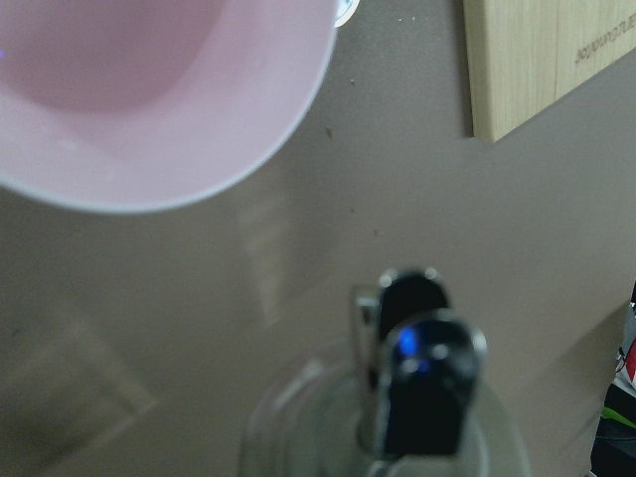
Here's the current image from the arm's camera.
[request] Next: the point at 450,127 or the point at 29,341, which is closer to the camera?
[reply] That would be the point at 29,341.
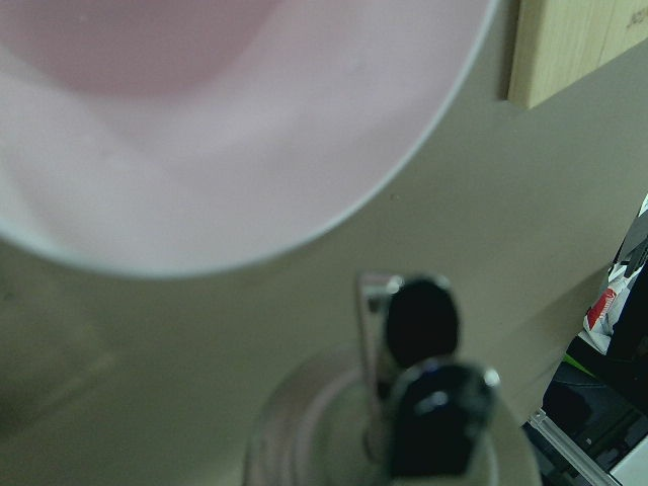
[request] Next: the point at 344,71 or the point at 123,298, which is closer to the camera?
[reply] That would be the point at 344,71.
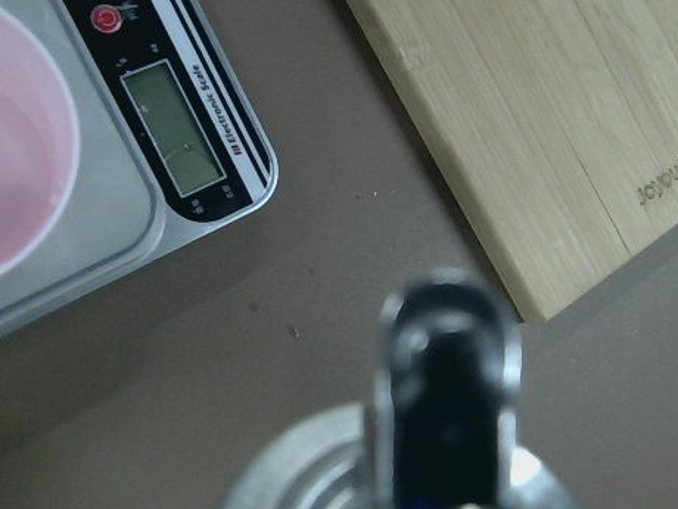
[request] Next: the point at 134,433 or the point at 571,353, which is closer to the camera?
[reply] That would be the point at 134,433.
